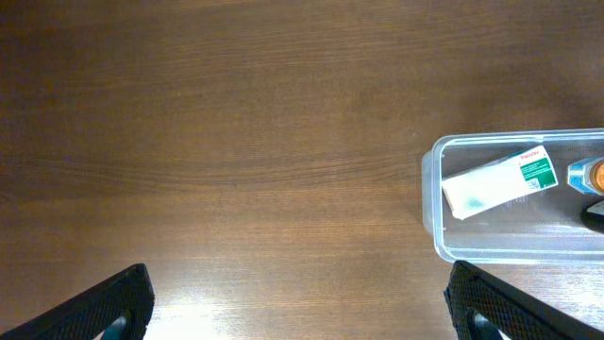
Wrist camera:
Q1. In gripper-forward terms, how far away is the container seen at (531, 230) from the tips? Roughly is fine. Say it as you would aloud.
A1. twenty-five centimetres

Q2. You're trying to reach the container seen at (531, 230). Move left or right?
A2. right

